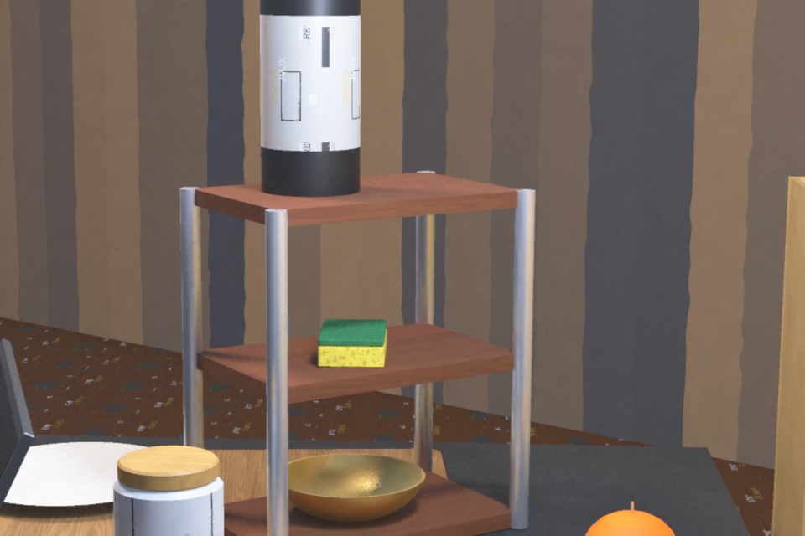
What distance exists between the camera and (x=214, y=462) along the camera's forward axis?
130.4cm

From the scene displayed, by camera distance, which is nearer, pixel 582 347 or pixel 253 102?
pixel 582 347

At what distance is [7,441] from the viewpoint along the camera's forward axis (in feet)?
4.077

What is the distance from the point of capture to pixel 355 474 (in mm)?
1623

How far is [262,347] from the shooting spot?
1564mm

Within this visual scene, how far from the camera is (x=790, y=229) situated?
1794mm

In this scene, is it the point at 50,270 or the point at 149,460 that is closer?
the point at 149,460

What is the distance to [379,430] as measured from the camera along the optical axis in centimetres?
425.9

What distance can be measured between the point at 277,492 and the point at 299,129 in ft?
1.017

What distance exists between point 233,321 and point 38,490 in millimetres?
3298

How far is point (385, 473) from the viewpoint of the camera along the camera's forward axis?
161.6 centimetres

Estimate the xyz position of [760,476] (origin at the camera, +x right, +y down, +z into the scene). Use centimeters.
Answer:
(82.1, 48.0, 389.5)

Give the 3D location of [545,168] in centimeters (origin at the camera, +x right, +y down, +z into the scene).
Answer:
(35.6, -24.8, 422.9)

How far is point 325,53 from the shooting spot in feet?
4.758

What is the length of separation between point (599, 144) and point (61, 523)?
272.3cm

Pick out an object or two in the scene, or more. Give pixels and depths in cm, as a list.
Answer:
- sponge (352, 343): 148.2 cm
- bowl (352, 482): 161.8 cm

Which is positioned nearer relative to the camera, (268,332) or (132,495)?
(132,495)

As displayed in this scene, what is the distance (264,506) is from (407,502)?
14.1cm
